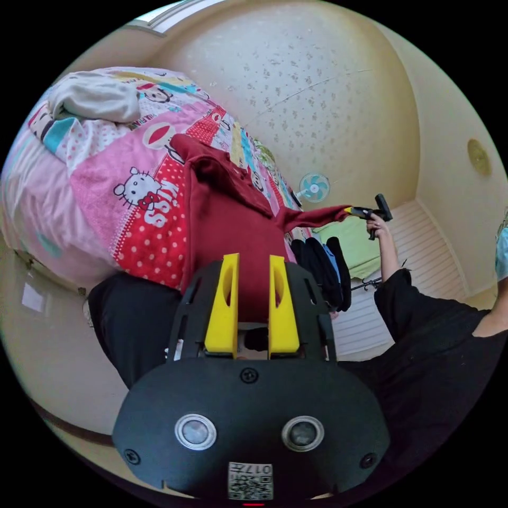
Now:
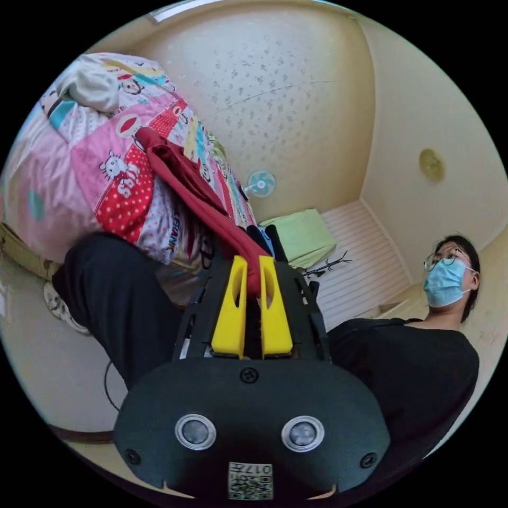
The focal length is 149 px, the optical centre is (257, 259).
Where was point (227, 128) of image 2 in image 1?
[272, 132]
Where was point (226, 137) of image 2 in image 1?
[272, 141]
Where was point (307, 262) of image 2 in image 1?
[365, 272]
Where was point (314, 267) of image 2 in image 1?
[372, 277]
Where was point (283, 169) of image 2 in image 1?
[335, 170]
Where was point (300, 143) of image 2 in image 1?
[350, 140]
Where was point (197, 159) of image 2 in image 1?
[247, 166]
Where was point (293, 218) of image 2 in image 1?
[347, 223]
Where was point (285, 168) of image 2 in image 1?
[337, 169]
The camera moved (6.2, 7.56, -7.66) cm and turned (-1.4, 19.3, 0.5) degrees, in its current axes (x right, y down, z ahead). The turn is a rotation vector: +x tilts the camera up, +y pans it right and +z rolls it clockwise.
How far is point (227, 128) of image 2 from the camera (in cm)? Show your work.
In image 1: (272, 132)
Lens distortion: too large to triangulate
Depth by eye ~ 118.8 cm
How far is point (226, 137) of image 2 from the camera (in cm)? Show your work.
In image 1: (272, 141)
Lens distortion: too large to triangulate
Depth by eye ~ 127.4 cm
